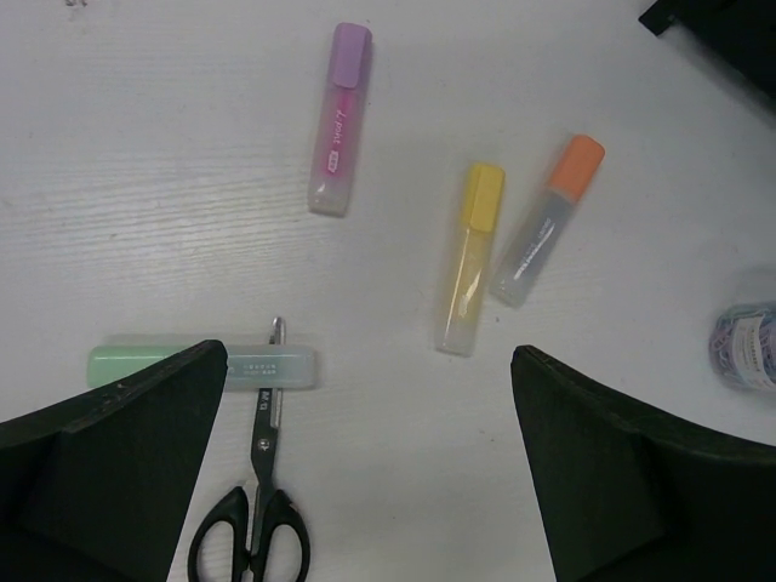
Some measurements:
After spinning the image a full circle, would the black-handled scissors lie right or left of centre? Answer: left
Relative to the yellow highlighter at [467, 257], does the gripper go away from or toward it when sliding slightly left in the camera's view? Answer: away from
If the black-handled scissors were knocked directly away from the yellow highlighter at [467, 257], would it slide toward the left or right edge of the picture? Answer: left
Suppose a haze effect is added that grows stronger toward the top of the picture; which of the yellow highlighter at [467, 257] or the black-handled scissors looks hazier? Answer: the yellow highlighter
